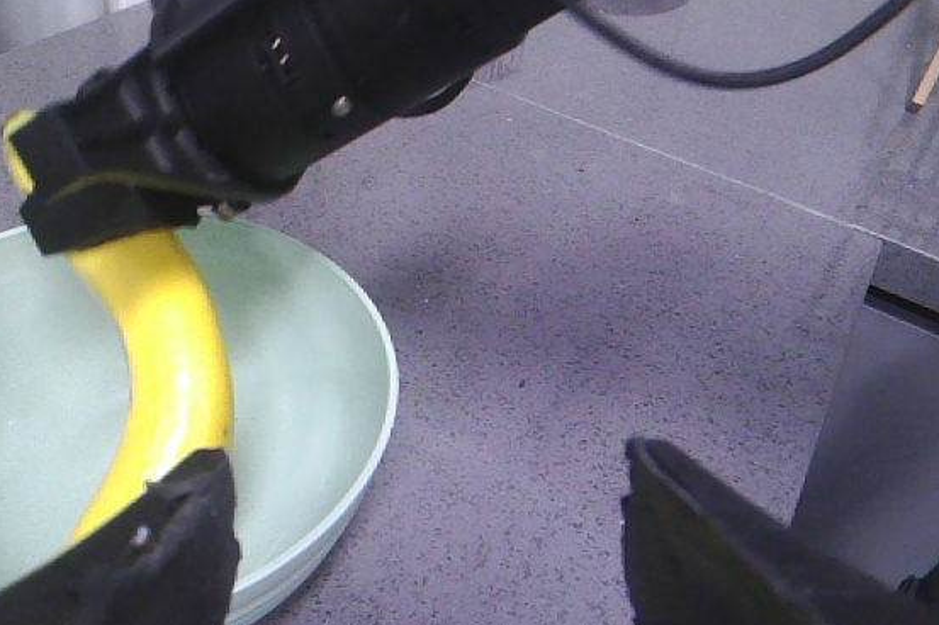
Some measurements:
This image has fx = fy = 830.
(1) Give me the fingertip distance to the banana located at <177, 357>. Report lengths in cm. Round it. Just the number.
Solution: 21
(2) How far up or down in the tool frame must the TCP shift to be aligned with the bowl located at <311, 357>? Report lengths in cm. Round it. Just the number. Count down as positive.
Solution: 8
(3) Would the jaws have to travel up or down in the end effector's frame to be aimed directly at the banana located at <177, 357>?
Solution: down
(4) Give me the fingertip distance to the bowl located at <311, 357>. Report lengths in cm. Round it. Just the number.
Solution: 26
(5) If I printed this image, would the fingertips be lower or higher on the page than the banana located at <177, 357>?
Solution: lower
